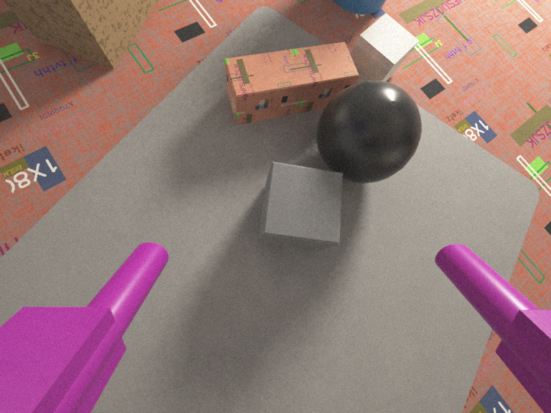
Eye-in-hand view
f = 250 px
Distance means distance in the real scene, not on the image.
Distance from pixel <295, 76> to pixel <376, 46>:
72 millimeters
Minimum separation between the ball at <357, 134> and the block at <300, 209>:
7 millimeters
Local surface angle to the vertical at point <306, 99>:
0 degrees
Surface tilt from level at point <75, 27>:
90 degrees
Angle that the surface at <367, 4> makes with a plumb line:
4 degrees
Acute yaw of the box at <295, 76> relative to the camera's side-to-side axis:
17 degrees
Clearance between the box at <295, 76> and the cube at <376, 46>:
15 millimeters
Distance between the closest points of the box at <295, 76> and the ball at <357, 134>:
12 millimeters
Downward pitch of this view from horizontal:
74 degrees
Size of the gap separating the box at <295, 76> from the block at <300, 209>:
53 millimeters
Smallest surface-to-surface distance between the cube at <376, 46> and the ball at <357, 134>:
33 millimeters
